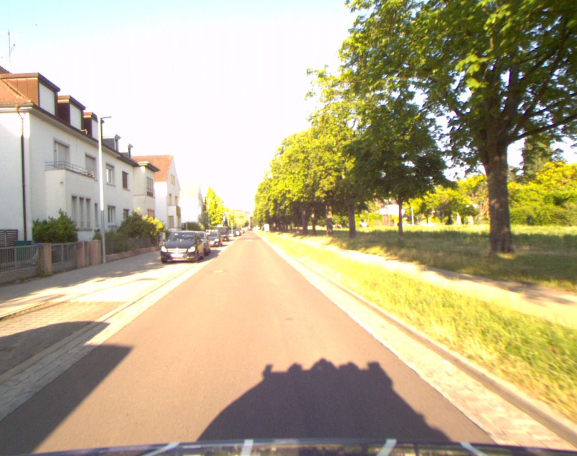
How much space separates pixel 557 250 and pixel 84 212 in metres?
22.6

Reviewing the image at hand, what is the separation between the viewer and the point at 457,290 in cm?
1013

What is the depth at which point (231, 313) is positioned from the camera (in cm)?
819

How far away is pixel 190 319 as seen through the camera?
7784 millimetres

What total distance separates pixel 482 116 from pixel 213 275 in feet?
33.1

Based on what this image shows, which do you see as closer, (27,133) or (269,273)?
(269,273)

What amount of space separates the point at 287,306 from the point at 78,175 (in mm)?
17514

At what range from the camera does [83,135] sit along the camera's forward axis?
23790 mm

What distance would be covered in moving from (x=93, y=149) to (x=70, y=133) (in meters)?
3.73

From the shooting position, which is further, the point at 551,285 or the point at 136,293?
the point at 136,293

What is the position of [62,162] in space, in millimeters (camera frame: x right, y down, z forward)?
(-12617, -3616, 22080)

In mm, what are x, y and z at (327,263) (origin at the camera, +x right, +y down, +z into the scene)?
(1392, 1408, 16955)

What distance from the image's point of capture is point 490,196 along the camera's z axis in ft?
47.3

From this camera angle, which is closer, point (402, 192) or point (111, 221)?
point (402, 192)

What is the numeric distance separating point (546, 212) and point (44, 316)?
50814 millimetres

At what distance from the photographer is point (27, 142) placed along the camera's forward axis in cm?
1840

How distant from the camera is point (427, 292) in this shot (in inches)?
361

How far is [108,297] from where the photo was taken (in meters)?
10.3

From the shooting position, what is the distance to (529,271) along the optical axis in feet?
38.4

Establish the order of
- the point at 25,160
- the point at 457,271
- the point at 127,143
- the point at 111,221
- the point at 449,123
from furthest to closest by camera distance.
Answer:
the point at 127,143 > the point at 111,221 > the point at 25,160 > the point at 449,123 > the point at 457,271

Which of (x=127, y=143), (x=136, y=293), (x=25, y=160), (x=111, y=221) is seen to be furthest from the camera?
(x=127, y=143)

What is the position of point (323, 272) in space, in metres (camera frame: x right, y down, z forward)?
(1.07, 1.52, 14.56)

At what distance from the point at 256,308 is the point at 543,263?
8.61 meters
